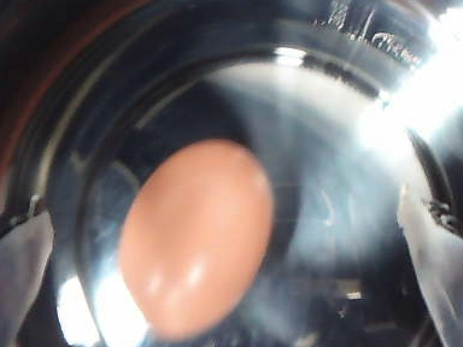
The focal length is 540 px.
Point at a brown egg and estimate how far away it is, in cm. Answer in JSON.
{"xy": [198, 223], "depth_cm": 14.7}
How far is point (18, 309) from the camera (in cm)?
11.6
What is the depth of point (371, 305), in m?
0.197
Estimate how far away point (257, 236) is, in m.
0.153
